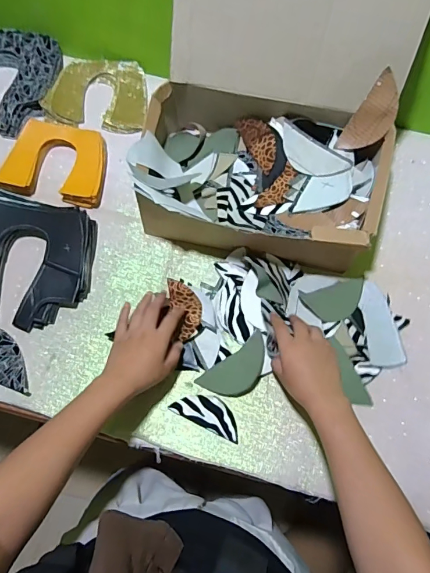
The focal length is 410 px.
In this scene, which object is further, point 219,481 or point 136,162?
point 219,481

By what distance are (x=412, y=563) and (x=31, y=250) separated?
2.029ft

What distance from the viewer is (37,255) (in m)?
0.641

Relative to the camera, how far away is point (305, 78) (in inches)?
23.48

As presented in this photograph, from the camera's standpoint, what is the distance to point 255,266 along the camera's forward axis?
594 millimetres

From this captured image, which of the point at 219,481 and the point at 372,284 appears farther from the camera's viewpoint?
the point at 219,481

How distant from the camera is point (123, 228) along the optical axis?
64.7 cm

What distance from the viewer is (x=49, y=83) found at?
71.8 cm

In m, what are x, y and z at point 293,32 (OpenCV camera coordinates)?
(0.103, -0.327, 0.576)

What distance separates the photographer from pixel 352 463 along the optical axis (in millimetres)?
391

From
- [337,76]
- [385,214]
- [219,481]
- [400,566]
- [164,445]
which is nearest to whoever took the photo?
[400,566]

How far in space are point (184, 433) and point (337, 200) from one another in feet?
1.296

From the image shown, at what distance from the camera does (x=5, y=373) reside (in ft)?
1.800

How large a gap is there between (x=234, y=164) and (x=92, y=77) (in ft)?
1.003

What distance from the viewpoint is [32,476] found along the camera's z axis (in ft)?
1.164

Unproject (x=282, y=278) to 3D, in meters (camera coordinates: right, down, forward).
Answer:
(0.098, -0.009, 0.599)

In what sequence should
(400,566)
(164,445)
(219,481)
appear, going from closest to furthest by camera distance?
(400,566) < (164,445) < (219,481)

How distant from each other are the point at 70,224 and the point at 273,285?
0.305 meters

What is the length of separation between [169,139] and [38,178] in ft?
0.710

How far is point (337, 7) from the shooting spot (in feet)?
1.801

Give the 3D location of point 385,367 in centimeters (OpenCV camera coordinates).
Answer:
(24.3, 11.8, 57.1)

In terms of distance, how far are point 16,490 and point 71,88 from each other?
63.7 cm

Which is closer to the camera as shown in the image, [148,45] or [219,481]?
[148,45]
